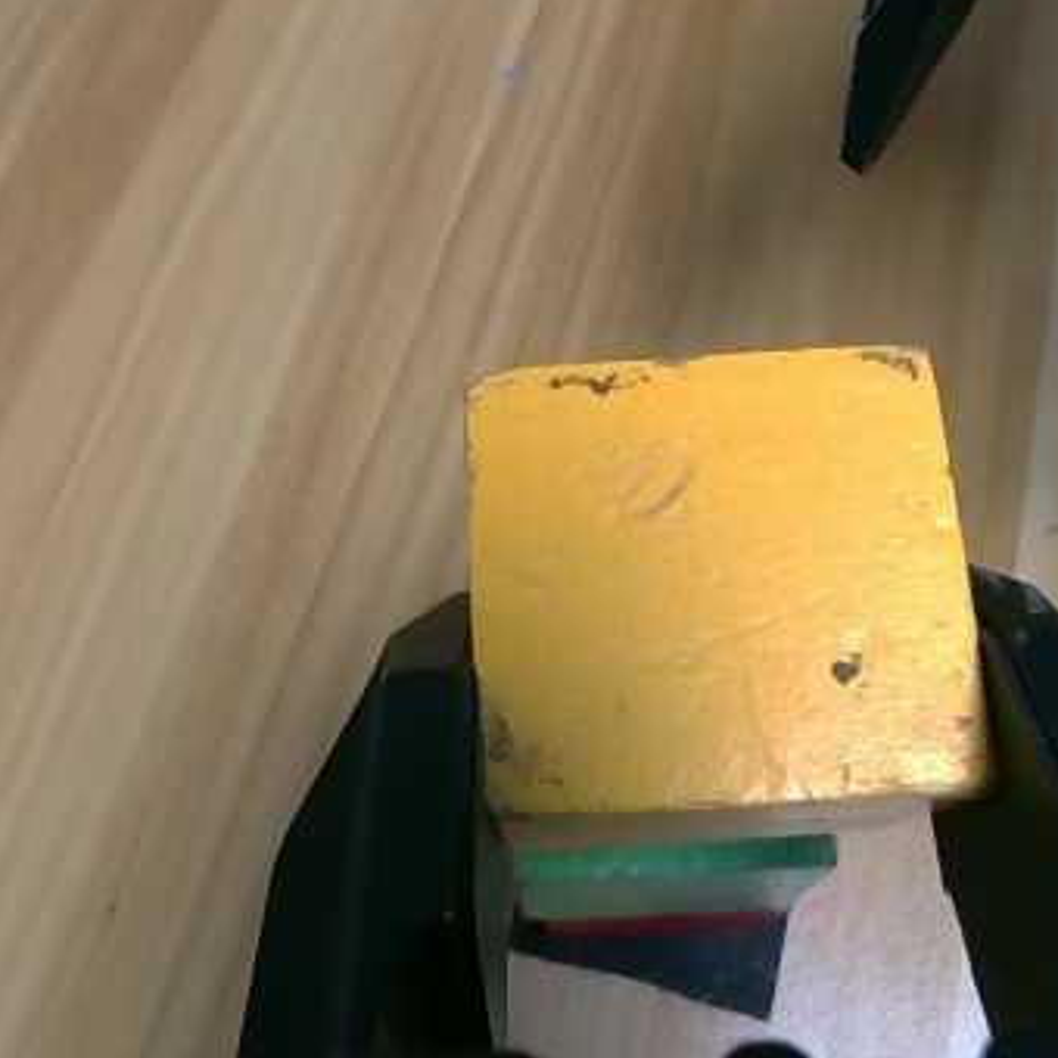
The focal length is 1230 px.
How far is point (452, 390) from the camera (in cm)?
26.6
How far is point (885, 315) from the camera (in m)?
0.27
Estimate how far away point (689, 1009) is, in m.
0.22
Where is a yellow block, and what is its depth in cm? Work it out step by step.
Location: (720, 602)
Edges: (475, 613), (965, 579)
Span in the image = √((965 - 475)² + (613 - 579)²) = 491 px
True span ≈ 4.2 cm
Distance = focal length · true span / span in the image = 1230 · 4.2 / 491 = 10.5 cm
